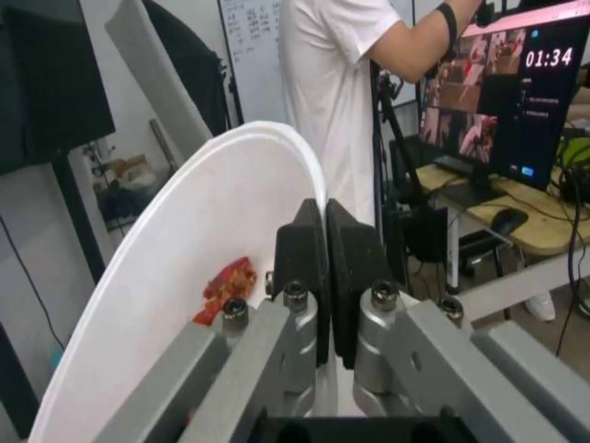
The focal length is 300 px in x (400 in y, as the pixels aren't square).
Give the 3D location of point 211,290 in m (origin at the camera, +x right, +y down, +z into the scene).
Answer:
(-0.071, 0.044, 0.245)

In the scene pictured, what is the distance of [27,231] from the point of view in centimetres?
97.5

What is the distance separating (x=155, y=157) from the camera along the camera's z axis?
2.48m

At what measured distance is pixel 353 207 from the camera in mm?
945

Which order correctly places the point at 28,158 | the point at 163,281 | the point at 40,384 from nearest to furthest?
1. the point at 163,281
2. the point at 28,158
3. the point at 40,384

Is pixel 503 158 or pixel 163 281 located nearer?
pixel 163 281

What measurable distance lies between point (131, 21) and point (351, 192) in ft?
3.44

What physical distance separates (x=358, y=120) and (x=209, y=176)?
29.31 inches

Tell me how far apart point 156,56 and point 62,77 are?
1.224 feet

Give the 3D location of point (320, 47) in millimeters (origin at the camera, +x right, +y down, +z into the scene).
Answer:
(63, -351, 805)

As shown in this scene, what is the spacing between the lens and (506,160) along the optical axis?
91.9 centimetres

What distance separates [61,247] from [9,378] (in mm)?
481

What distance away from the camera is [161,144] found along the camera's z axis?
8.037 ft

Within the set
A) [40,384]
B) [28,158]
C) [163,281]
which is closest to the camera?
[163,281]

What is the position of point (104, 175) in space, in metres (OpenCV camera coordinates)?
(-1.390, -0.240, 2.139)

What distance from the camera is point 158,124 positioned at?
2429mm

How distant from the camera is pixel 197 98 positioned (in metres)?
1.44

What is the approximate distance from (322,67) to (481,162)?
616mm

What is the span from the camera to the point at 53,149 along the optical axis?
86.6 cm

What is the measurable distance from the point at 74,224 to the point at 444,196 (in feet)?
4.65

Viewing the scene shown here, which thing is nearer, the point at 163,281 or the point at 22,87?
the point at 163,281

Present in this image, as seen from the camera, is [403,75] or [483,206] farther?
[483,206]

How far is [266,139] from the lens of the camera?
197 millimetres
